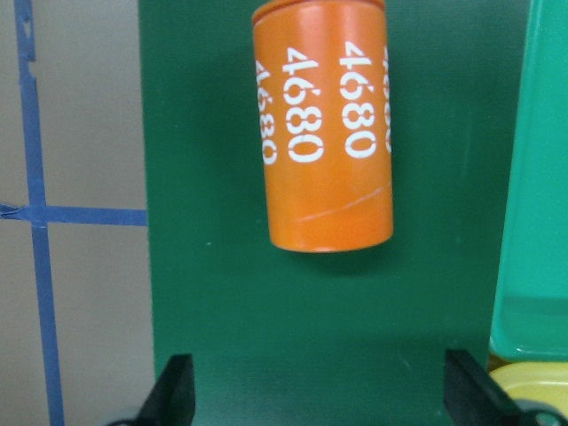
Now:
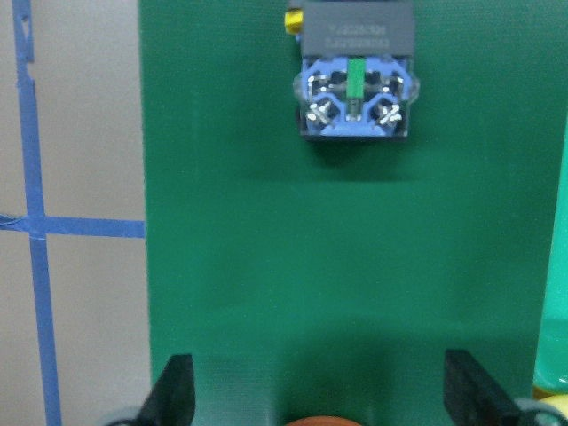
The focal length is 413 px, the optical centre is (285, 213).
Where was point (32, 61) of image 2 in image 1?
[33, 60]
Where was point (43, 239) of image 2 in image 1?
[45, 227]
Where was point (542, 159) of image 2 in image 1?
[495, 151]
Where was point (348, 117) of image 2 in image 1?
moved
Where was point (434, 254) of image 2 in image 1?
[403, 234]
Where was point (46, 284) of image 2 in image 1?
[47, 270]
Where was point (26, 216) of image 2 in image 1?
[28, 205]
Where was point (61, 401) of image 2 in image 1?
[62, 380]
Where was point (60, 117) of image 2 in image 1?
[61, 112]
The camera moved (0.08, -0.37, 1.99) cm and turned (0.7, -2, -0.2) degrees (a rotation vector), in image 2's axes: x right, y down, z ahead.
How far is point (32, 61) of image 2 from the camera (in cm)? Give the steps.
Match in image 1: (33, 60)
Lens distortion: small
Without the rotation = (33, 60) rotated by (-0.7, 2, 0.2) degrees = (54, 68)
Shift in x = 54 - 32 = 22 px
Pixels from centre = 54 - 285 = -231 px
Depth = (focal length * move right - pixels from centre * move ahead) / shift = (413 * 0.08 - (-231) * 1.99) / 22 = (33.04 - (-459.69)) / 22 = 492.73 / 22 = 22.4 cm
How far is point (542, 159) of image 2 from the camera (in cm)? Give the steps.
Match in image 1: (495, 151)
Lens distortion: small
Without the rotation = (495, 151) rotated by (-0.7, 2, 0.2) degrees = (513, 156)
Shift in x = 513 - 542 = -29 px
Pixels from centre = 513 - 285 = 228 px
Depth = (focal length * move right - pixels from centre * move ahead) / shift = (413 * 0.08 - 228 * 1.99) / (-29) = (33.04 - 453.72) / (-29) = -420.68 / (-29) = 14.5 cm
